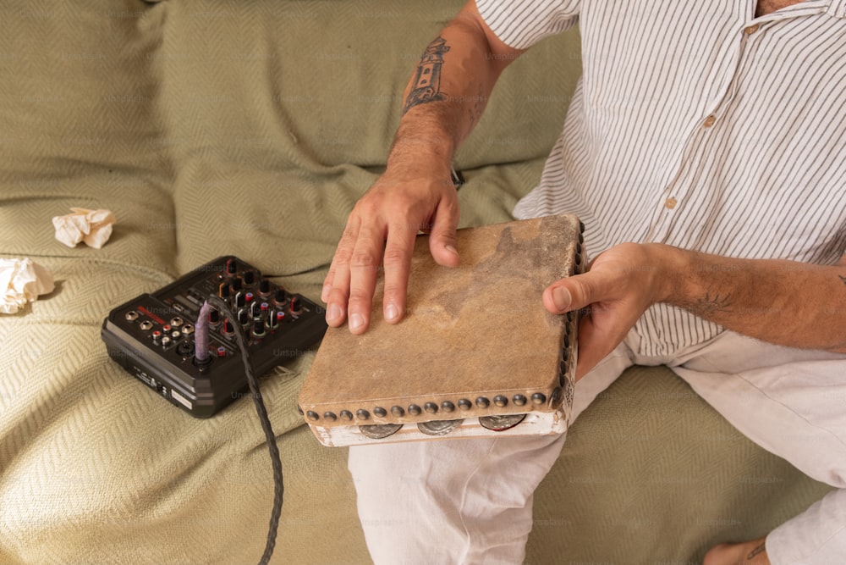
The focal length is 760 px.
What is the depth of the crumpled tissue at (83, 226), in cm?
135.3
